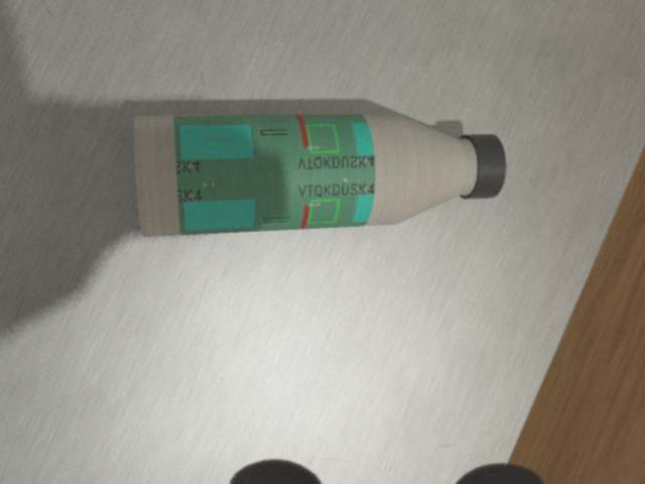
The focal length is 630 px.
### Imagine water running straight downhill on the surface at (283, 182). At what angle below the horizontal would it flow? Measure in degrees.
around 11°

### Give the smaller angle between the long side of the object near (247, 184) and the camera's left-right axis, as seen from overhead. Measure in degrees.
around 2°

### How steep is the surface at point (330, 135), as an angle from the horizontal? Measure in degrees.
around 33°

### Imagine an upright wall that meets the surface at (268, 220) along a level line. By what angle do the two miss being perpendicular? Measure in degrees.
around 54°

